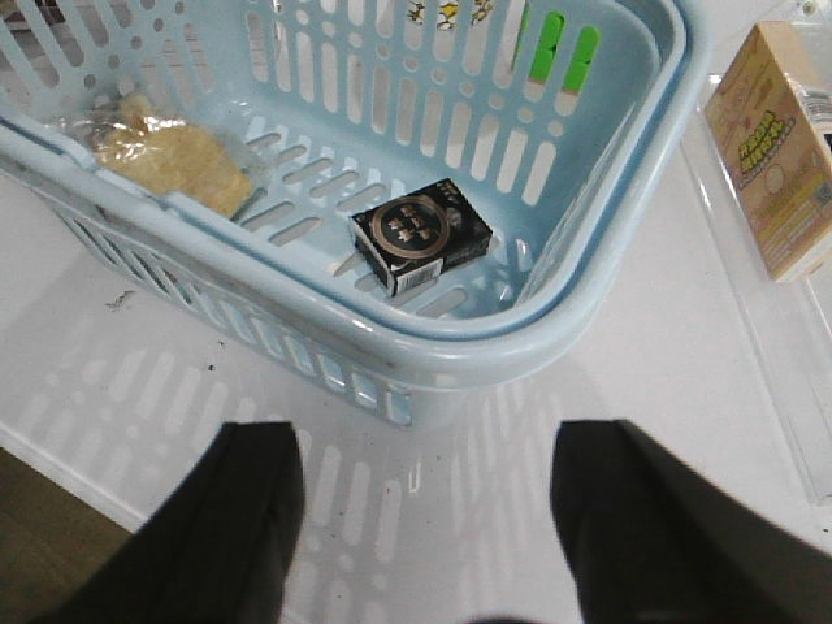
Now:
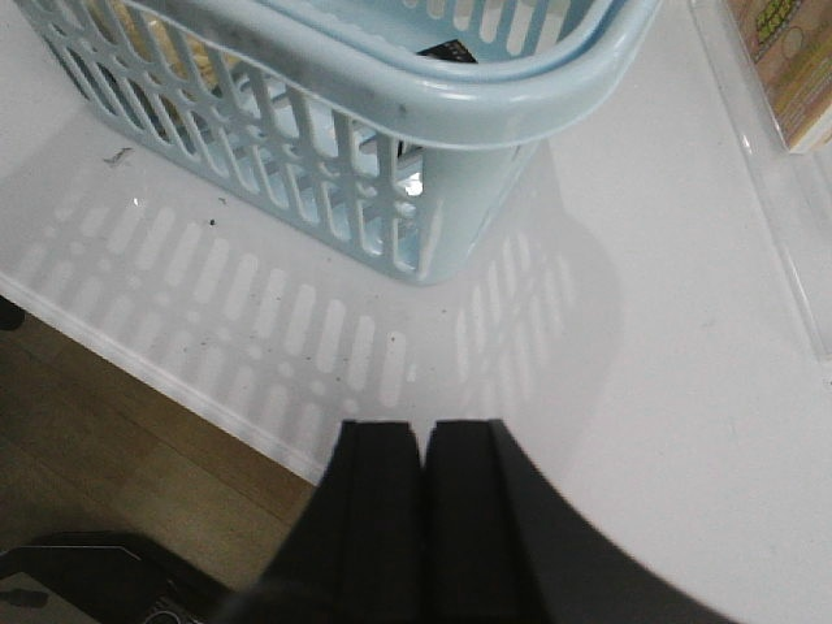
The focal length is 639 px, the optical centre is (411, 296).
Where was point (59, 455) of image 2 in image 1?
[57, 531]
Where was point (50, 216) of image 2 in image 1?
[52, 364]
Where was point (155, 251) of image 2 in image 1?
[154, 399]
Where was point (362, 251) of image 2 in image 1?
[357, 401]
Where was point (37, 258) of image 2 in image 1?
[39, 409]
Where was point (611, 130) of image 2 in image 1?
hidden
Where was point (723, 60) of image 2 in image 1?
[708, 185]
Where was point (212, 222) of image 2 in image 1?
[211, 368]
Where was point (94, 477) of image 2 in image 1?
[92, 553]
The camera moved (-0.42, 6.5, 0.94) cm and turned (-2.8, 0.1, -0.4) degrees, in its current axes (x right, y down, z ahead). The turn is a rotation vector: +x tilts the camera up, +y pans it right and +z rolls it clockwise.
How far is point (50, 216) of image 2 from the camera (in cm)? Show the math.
Same point in image 1: (52, 364)
Lens distortion: small
With the camera's turn undone = (52, 364) rotated by (2.8, -0.1, 0.4) degrees = (52, 330)
Shift in y = 330 - 216 = 114 px
Pixels from centre = 330 - 296 = 34 px
Depth = (focal length · move down - pixels from centre · move ahead) / shift = (639 · 6.5 - 34 · 0.94) / 114 = (4153.5 - 31.96) / 114 = 4121.54 / 114 = 36.2 cm
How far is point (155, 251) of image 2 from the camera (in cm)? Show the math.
Same point in image 1: (154, 399)
Lens distortion: small
With the camera's turn undone = (154, 399) rotated by (2.8, -0.1, 0.4) degrees = (154, 365)
Shift in y = 365 - 251 = 114 px
Pixels from centre = 365 - 296 = 69 px
Depth = (focal length · move down - pixels from centre · move ahead) / shift = (639 · 6.5 - 69 · 0.94) / 114 = (4153.5 - 64.86) / 114 = 4088.64 / 114 = 35.9 cm
